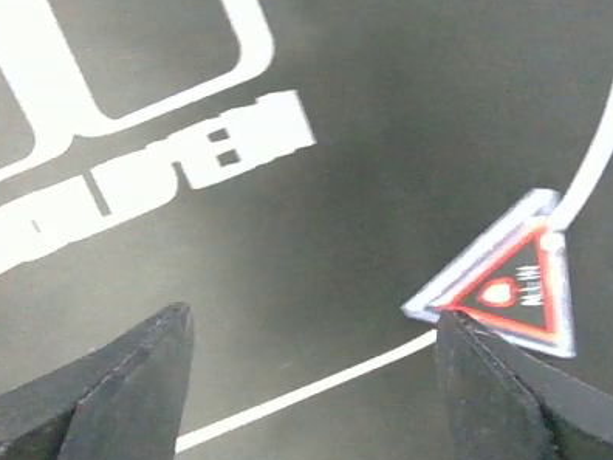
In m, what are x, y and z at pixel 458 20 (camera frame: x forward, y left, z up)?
(0.225, -0.056, 0.077)

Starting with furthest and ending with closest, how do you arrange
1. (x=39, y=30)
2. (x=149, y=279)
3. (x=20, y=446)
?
(x=149, y=279) → (x=39, y=30) → (x=20, y=446)

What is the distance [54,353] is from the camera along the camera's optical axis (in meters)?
0.237

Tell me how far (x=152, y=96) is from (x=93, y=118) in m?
0.022

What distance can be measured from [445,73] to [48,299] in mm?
172

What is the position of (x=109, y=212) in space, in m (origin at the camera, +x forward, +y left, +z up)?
(0.228, 0.073, 0.006)

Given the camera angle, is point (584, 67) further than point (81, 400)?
Yes

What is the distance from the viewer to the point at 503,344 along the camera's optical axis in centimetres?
11.2

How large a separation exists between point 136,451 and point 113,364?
18mm

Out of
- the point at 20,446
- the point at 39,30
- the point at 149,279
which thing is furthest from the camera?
the point at 149,279

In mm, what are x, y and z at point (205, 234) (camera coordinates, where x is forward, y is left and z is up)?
(233, 38, -2)

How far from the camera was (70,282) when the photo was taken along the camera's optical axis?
0.761 feet

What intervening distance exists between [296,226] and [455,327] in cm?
11.3

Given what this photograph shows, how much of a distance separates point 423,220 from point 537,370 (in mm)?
142

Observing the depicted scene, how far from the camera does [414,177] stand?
0.235 metres

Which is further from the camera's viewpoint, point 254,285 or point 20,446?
point 254,285

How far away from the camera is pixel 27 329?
23.4cm

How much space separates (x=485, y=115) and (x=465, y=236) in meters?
0.048

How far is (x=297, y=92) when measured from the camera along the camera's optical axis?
0.225m

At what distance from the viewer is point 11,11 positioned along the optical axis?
211 millimetres

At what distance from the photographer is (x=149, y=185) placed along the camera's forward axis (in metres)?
0.227

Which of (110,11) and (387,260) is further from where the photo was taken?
(387,260)

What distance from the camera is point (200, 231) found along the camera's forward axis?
23.2 centimetres
